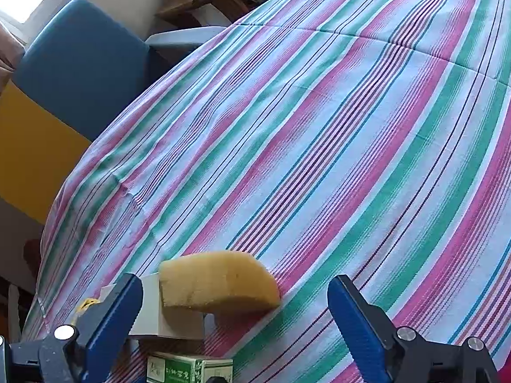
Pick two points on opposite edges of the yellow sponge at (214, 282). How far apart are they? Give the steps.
Real span ≈ 8.1 cm
Endpoints: (160, 286), (274, 278)
Apparent span = √((274 - 160)² + (286 - 278)²) = 114 px
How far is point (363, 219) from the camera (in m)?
0.172
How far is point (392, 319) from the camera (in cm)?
13.2
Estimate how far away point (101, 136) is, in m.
0.429
